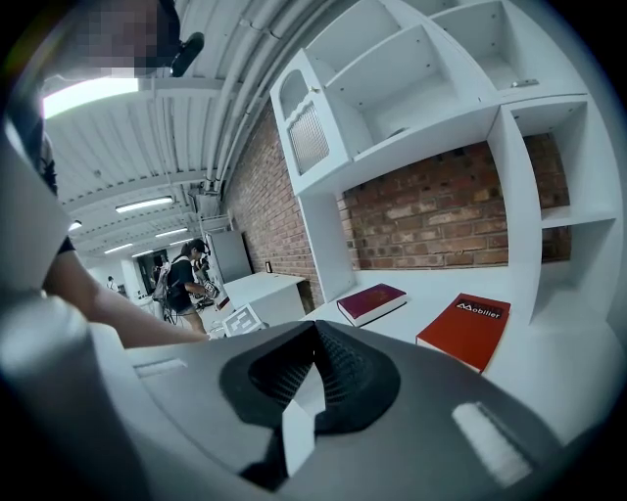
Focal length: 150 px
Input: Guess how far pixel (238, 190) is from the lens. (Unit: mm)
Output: 2115 mm from the camera.
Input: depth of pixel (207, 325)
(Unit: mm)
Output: 2118 mm.
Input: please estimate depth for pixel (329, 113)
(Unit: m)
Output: 0.368 m from the camera.
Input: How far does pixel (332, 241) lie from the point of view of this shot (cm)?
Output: It's roughly 69.8 cm from the lens.
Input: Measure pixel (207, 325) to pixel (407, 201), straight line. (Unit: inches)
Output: It's about 126.5 in.
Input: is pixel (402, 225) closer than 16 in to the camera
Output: no
